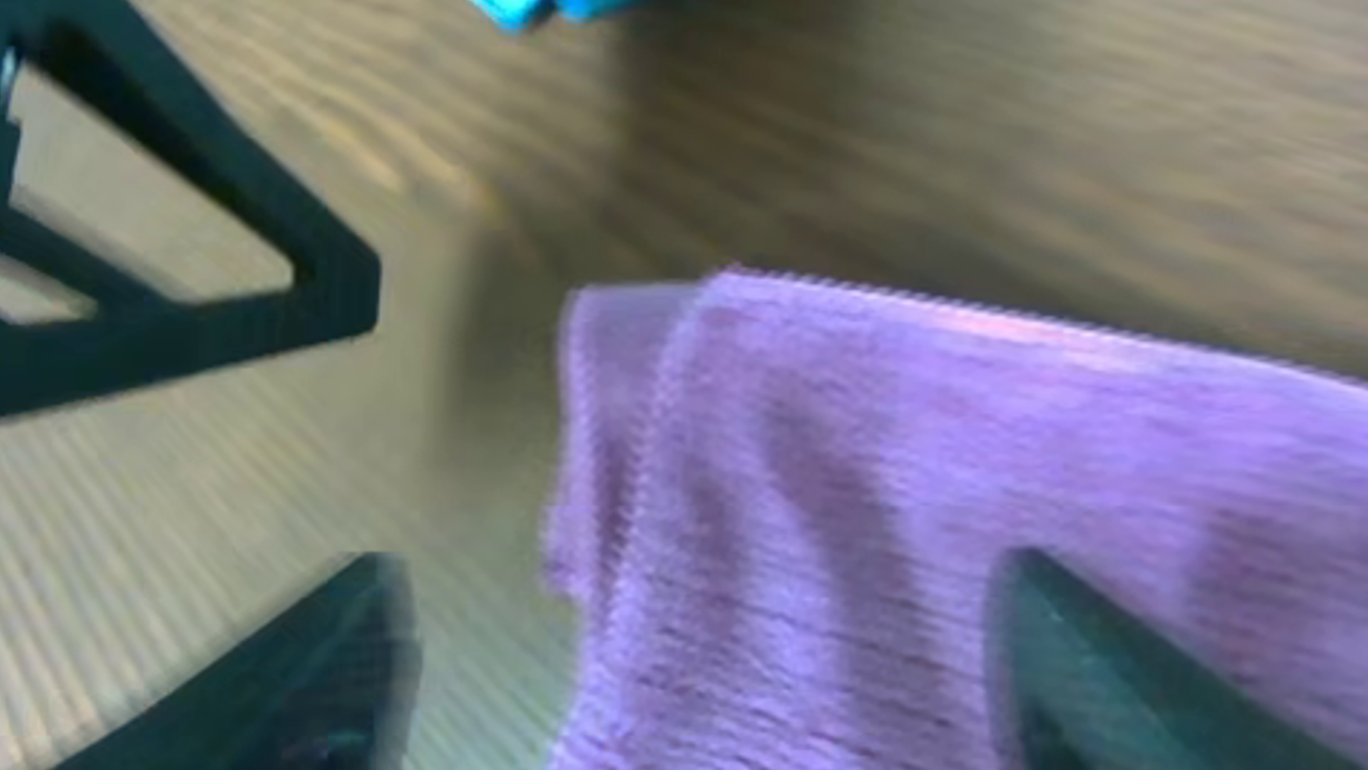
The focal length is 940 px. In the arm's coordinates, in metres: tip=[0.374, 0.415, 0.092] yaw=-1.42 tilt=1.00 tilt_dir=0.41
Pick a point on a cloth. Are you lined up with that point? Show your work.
Cloth: pixel (788, 555)
Where the gripper would land, going straight down: (817, 685)
Error right in the image ≈ -0.003 m
Error up in the image ≈ 0.019 m
Image right, in the arm's axes = (cos(yaw), sin(yaw)) = (cos(-1.42), sin(-1.42)) = (0.150, -0.989)
Image up, in the arm's axes = (-sin(yaw), cos(yaw)) = (0.989, 0.150)
Move = error right × image right + error up × image up = -0.003 × (0.150, -0.989) + 0.019 × (0.989, 0.150) = (0.018, 0.006) m
Target = tip + move = (0.374, 0.415) + (0.018, 0.006) = (0.392, 0.421) m
Distance to move = √(0.018² + 0.006²) = 0.019 m
Lined up (within 0.02 m)? 0.019 < 0.02, so yes
